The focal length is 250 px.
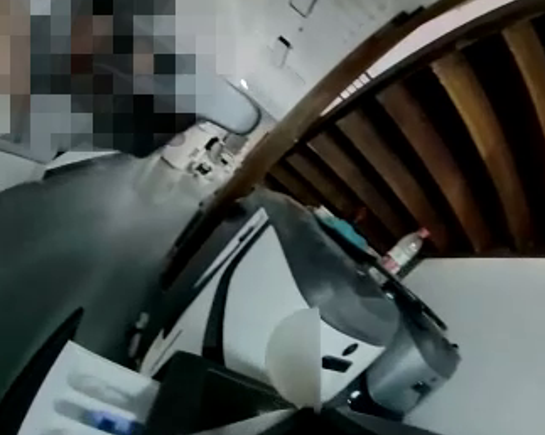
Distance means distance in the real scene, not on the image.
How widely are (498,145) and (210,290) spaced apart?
1242 mm

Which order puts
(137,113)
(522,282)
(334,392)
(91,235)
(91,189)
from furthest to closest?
(91,189) > (91,235) > (522,282) > (334,392) > (137,113)

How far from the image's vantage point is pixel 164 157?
13.703ft

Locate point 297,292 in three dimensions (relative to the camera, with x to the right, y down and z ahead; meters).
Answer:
(0.051, 0.155, 0.516)

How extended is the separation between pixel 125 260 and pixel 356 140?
1673 millimetres

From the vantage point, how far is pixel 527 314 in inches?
33.35

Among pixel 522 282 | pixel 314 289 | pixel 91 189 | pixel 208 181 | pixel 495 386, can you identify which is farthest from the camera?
pixel 208 181

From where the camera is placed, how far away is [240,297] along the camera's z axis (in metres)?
0.610

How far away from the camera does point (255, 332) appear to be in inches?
21.63

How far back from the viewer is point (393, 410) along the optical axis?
85.2 centimetres

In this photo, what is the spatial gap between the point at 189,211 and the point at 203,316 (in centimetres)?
266.2

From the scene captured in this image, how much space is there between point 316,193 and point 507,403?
69.80 inches

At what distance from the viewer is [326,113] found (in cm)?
138.5

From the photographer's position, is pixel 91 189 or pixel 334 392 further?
pixel 91 189

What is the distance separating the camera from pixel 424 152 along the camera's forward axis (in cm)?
108.9

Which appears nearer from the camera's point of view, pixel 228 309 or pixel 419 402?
pixel 228 309

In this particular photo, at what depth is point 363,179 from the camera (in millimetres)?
1577

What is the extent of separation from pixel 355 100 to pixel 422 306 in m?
0.965

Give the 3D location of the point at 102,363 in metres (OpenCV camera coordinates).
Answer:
(-0.246, 0.182, 0.293)

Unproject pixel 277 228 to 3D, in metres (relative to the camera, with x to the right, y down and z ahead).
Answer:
(0.012, 0.026, 0.643)

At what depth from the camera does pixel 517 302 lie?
0.931m

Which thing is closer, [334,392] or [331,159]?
[334,392]

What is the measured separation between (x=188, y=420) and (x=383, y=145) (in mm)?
1417
